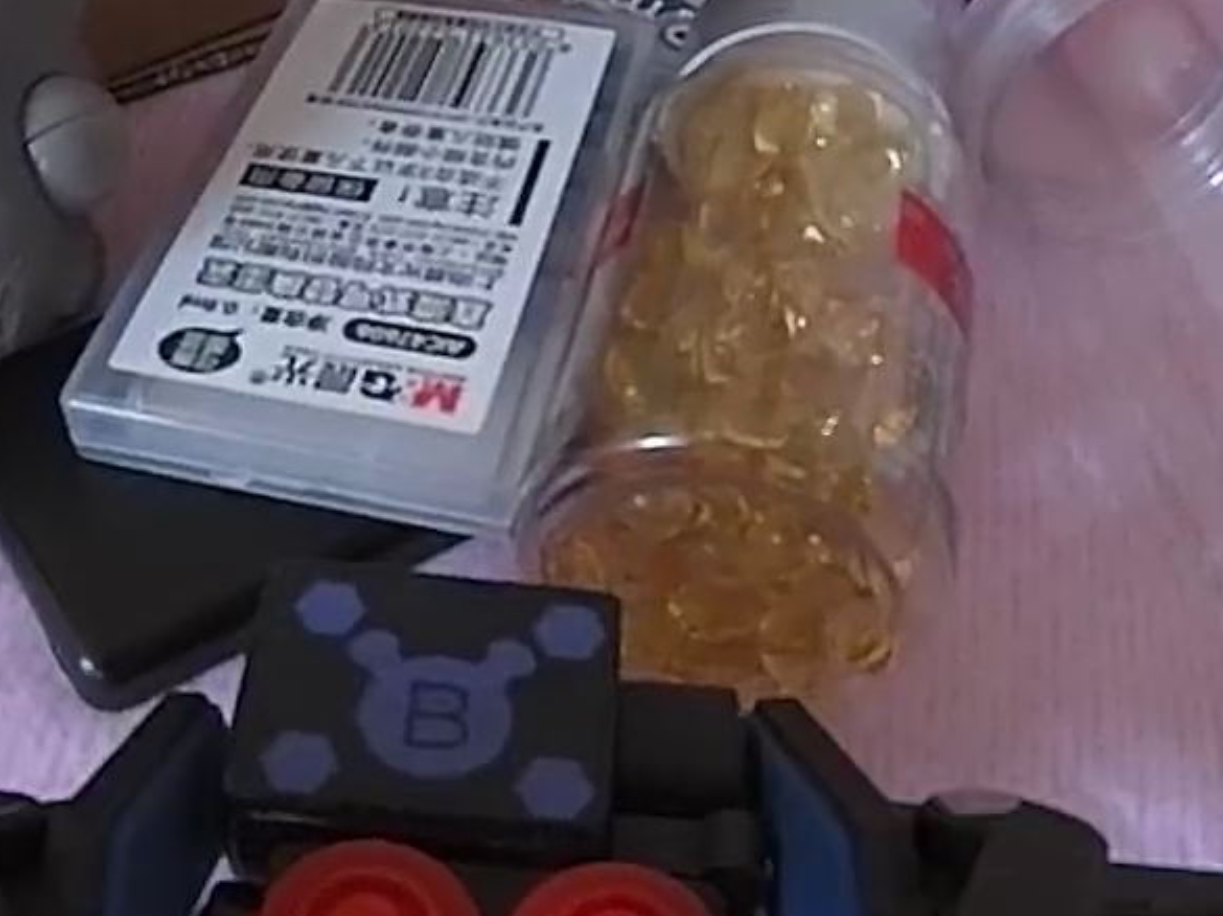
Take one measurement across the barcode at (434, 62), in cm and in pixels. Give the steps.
Physical size ≈ 2.9 cm
Endpoints: (345, 50), (546, 79)
Apparent size = √((546 - 345)² + (79 - 50)²) = 203 px
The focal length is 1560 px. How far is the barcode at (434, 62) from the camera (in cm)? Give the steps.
Depth = focal length × physical size / apparent size = 1560 × 2.9 / 203 = 22.3 cm
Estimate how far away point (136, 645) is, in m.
0.168
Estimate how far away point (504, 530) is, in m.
0.172
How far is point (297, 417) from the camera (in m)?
0.172
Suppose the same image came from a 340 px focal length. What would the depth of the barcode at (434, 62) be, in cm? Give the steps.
Depth = focal length × physical size / apparent size = 340 × 2.9 / 203 = 4.9 cm
